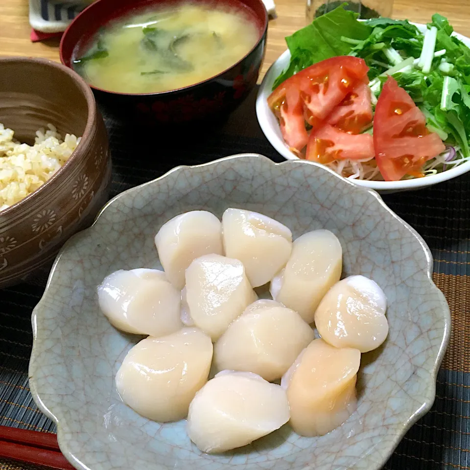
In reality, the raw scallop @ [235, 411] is 4.1 centimeters wide.
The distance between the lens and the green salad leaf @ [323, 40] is 37.7 centimeters.
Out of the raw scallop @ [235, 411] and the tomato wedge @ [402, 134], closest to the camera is the raw scallop.
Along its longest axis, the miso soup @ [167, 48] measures 10.4 centimeters.
